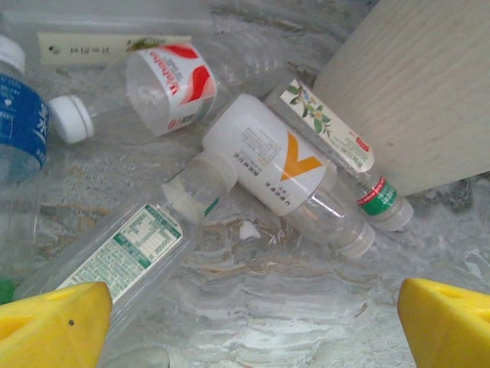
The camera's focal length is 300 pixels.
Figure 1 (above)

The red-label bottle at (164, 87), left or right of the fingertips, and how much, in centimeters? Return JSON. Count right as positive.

{"right_cm": -6.7}

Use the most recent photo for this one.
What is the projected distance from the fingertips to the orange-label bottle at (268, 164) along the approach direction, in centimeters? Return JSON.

{"result_cm": 16.3}

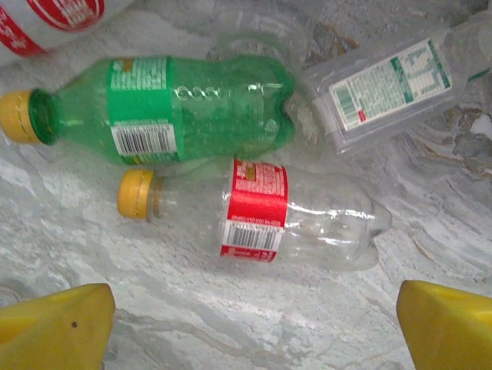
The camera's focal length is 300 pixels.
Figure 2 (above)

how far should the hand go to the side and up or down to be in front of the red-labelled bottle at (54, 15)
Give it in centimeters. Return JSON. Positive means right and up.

{"right_cm": -11.1, "up_cm": 8.5}

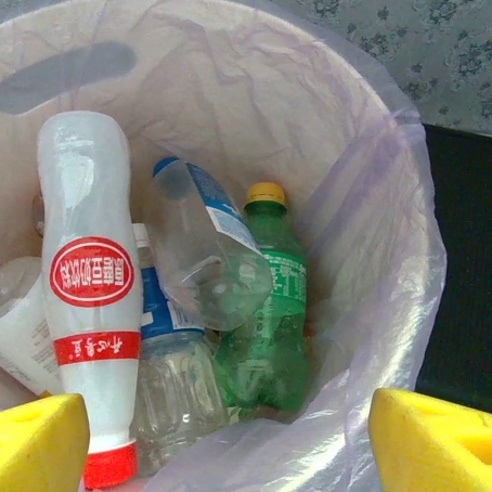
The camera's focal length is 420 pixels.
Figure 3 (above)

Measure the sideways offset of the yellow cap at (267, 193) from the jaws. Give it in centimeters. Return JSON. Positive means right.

{"right_cm": 3.2}

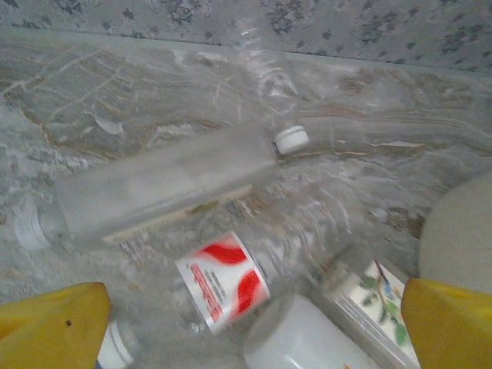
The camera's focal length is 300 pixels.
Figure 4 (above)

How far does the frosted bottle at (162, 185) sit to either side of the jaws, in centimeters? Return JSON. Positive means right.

{"right_cm": -7.0}

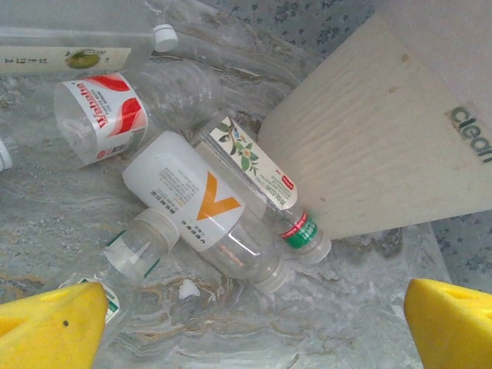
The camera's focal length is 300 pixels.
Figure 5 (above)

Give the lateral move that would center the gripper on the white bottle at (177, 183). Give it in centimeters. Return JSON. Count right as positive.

{"right_cm": -6.4}

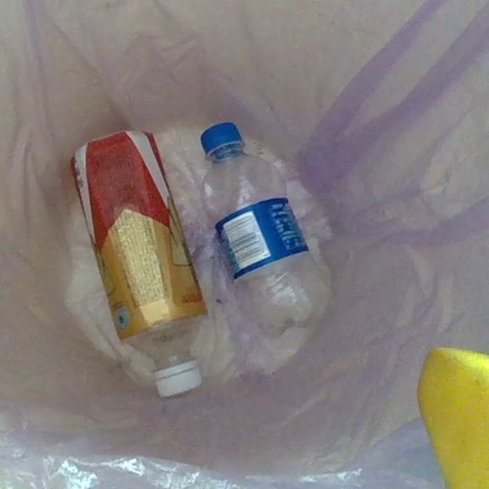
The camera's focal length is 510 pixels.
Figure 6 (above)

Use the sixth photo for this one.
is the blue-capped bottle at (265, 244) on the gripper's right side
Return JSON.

{"result": true}

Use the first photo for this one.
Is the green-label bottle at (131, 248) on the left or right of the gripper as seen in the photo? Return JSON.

{"result": "left"}

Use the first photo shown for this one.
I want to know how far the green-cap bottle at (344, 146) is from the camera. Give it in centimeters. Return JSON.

{"result_cm": 29.9}

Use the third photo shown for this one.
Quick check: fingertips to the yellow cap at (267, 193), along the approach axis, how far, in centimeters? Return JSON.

{"result_cm": 23.6}

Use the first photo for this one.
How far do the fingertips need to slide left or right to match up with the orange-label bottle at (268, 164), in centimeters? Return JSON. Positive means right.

{"right_cm": 1.3}

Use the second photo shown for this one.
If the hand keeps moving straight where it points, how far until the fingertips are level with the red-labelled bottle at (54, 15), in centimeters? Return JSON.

{"result_cm": 11.9}

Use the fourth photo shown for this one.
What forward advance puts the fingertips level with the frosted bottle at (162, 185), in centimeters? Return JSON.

{"result_cm": 13.9}

